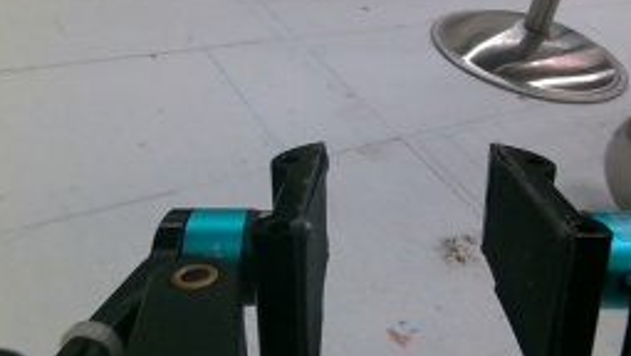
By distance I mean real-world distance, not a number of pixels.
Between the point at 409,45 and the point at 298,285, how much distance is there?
0.338m

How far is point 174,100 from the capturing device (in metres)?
0.297

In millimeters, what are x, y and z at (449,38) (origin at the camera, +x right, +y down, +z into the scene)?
(100, -104, 390)

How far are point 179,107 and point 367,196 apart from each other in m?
0.115

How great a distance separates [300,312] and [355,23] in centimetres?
36.0

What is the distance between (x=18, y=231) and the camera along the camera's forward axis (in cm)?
21.5

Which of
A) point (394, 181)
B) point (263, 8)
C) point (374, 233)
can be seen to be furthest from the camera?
point (263, 8)

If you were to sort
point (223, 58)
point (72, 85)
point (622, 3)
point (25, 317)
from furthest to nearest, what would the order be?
1. point (622, 3)
2. point (223, 58)
3. point (72, 85)
4. point (25, 317)

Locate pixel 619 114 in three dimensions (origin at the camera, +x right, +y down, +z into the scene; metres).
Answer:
(0.200, -0.041, 0.336)

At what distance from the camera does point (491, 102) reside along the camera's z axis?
331mm

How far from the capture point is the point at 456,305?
20.4 centimetres

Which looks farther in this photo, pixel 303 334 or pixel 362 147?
pixel 362 147

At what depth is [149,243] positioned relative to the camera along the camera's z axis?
0.216 metres

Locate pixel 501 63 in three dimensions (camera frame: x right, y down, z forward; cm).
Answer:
(12.9, -8.0, 36.2)

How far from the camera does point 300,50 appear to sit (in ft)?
1.176

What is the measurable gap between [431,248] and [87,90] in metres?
0.200

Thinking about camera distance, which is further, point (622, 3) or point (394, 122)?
point (622, 3)

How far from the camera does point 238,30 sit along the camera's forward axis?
1.224 feet

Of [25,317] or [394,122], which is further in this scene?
[394,122]

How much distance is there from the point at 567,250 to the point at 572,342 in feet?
0.046

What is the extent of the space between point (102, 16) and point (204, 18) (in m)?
0.066

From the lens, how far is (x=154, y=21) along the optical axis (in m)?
0.370

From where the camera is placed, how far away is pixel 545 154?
291 millimetres
